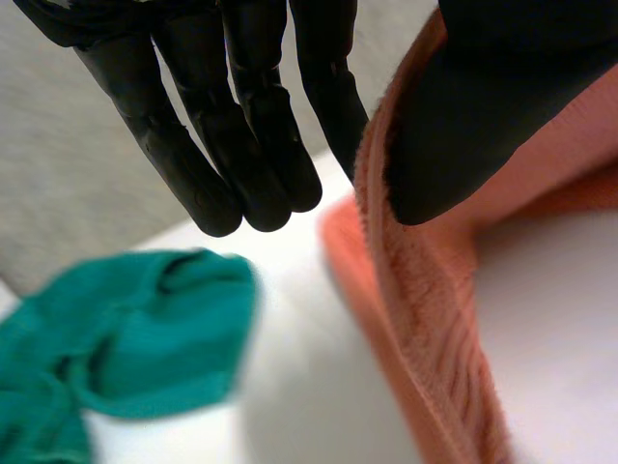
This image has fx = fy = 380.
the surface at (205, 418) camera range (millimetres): 223
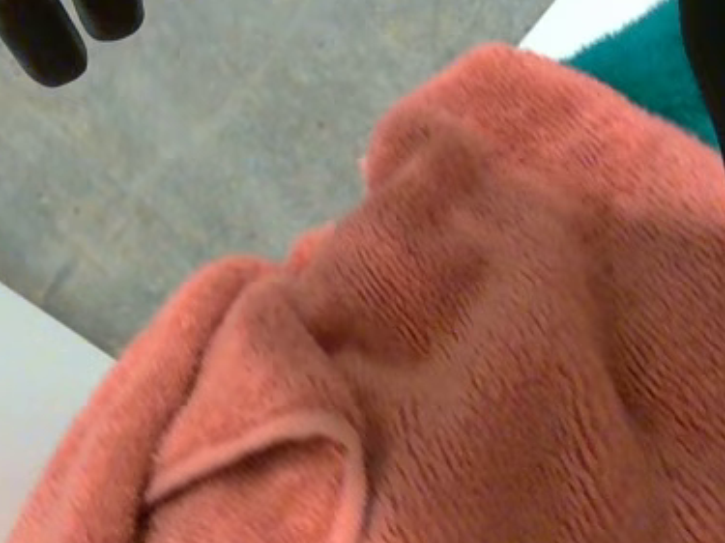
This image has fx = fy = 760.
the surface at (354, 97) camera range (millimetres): 493
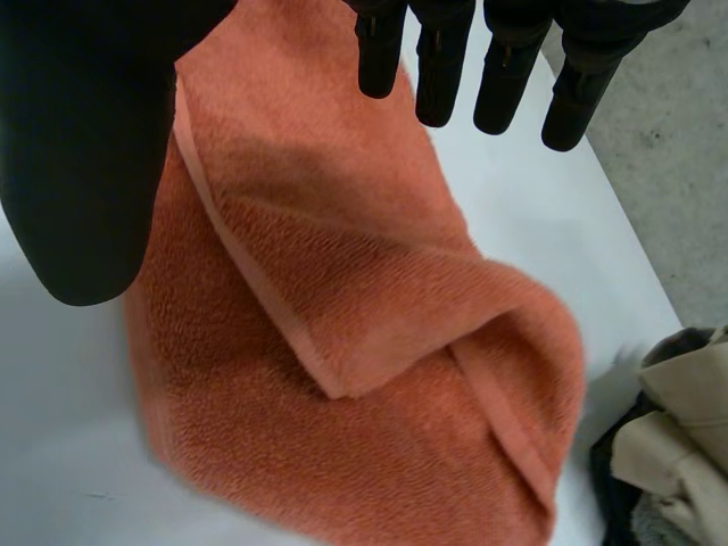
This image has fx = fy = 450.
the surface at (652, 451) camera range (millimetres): 246
